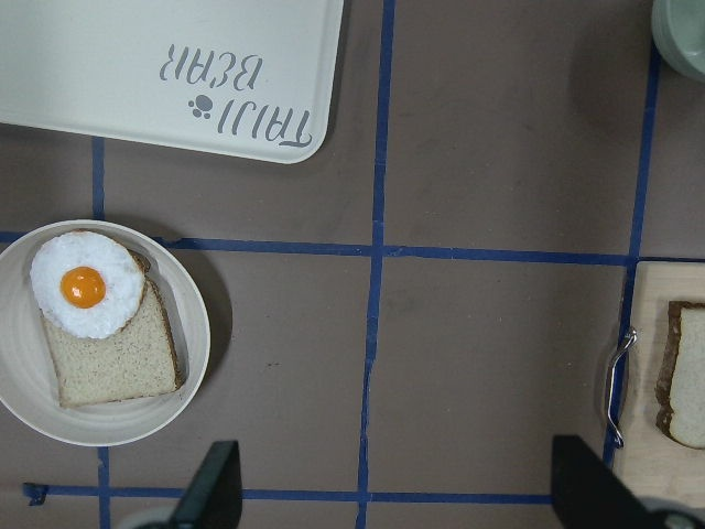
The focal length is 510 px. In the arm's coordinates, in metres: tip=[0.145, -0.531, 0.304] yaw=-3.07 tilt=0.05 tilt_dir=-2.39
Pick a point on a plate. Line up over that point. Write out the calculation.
Plate: pixel (194, 332)
Spot straight below the gripper: (354, 302)
Offset right in the image ≈ -0.144 m
Offset up in the image ≈ -0.022 m
Image right, in the arm's axes = (cos(yaw), sin(yaw)) = (cos(-3.07), sin(-3.07)) = (-0.997, -0.072)
Image up, in the arm's axes = (-sin(yaw), cos(yaw)) = (0.072, -0.997)
Move = offset right × image right + offset up × image up = -0.144 × (-0.997, -0.072) + (-0.022) × (0.072, -0.997) = (0.142, 0.032) m
Target = tip + move = (0.145, -0.531) + (0.142, 0.032) = (0.287, -0.499) m
Length of the move = √(0.142² + 0.032²) = 0.146 m
Lined up already (within 0.02 m)? 0.146 ≥ 0.02, so no
